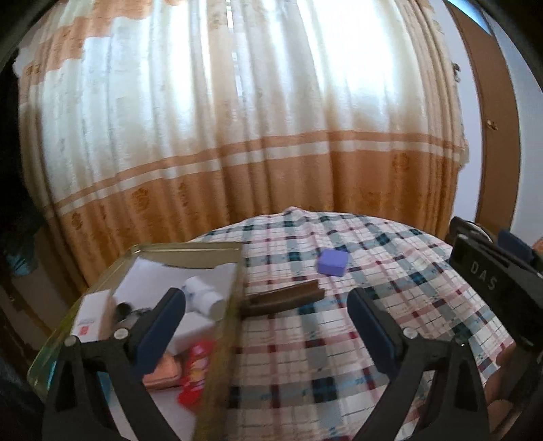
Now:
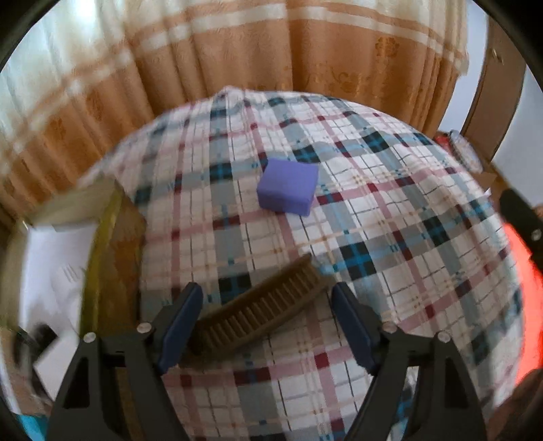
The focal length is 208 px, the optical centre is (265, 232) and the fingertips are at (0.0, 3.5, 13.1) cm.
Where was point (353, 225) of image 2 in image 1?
[366, 280]
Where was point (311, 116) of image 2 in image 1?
[345, 227]
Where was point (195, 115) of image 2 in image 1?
[273, 222]
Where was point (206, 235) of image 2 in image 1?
[288, 283]
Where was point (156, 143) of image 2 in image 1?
[248, 234]
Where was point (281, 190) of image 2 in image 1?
[328, 262]
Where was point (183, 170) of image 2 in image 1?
[271, 253]
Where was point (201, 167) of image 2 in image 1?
[282, 252]
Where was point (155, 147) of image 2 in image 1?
[248, 237]
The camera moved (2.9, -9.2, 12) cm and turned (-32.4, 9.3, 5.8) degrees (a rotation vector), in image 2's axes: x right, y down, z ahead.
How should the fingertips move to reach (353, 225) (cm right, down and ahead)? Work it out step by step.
Match in image 1: (366, 280)
Lens distortion: too large to triangulate
Depth by eye: about 14.2 cm
Right of the camera: about 6.4 cm
Down from the camera: about -0.5 cm
From the fingertips = (right, down, depth) - fingertips = (6.4, -0.5, 14.2) - (0.0, 3.5, 13.1) = (6.4, -4.0, 1.1) cm
If I closed now, would that point be between the fingertips? no
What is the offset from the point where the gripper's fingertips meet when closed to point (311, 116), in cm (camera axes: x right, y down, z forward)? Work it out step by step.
Match in image 1: (345, 227)
Lens distortion: too large to triangulate
Depth by eye: about 20.8 cm
Right of the camera: about 5.2 cm
Down from the camera: about -13.4 cm
From the fingertips = (right, down, depth) - fingertips = (5.2, -13.4, 20.8) - (0.0, 3.5, 13.1) = (5.2, -16.9, 7.7) cm
If I closed now, would that point be between the fingertips? no
